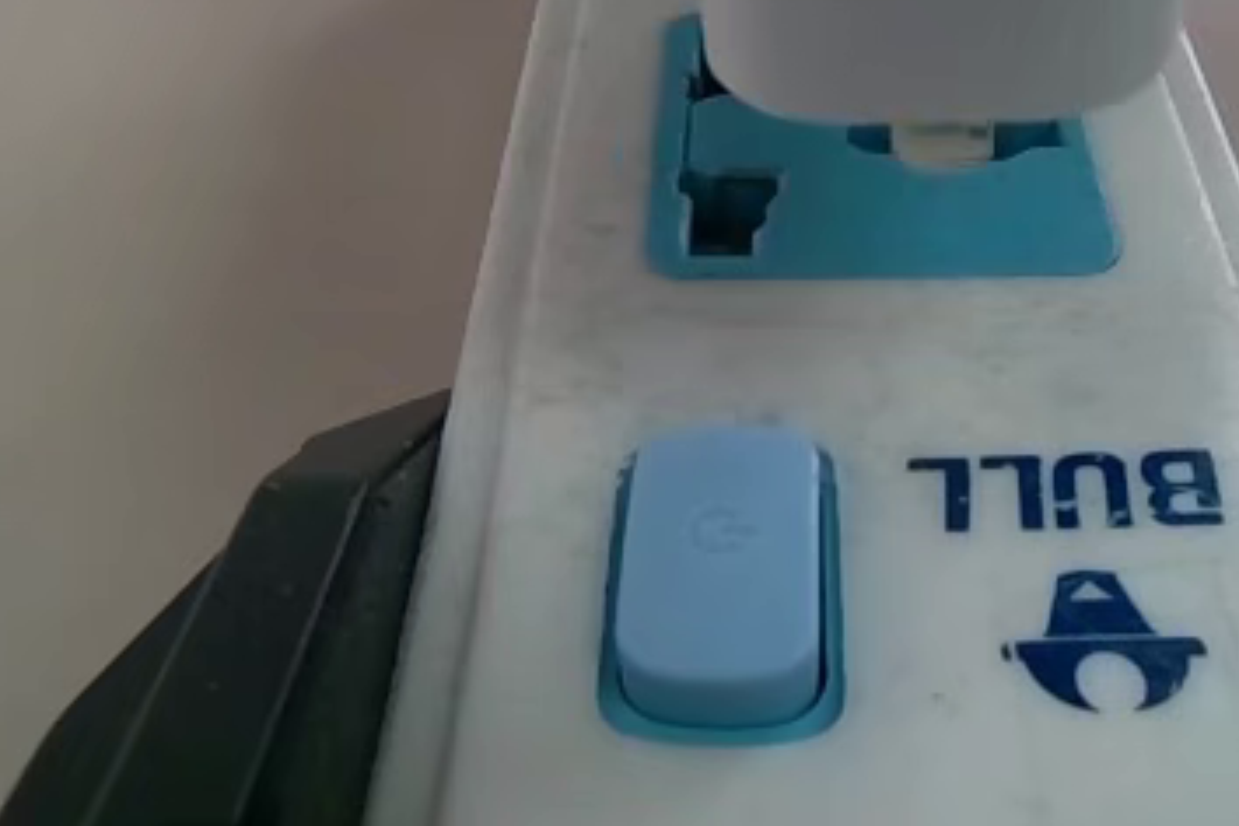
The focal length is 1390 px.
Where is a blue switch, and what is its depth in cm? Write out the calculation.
Position in the image: (722, 572)
Edge pixels: (614, 582), (831, 582)
Apparent size = 831 − 614 = 217 px
True size ≈ 1.2 cm
Depth = focal length × true size / apparent size = 1390 × 1.2 / 217 = 7.7 cm
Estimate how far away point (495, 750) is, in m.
0.07
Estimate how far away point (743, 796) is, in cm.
6.9
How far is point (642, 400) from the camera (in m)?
0.09
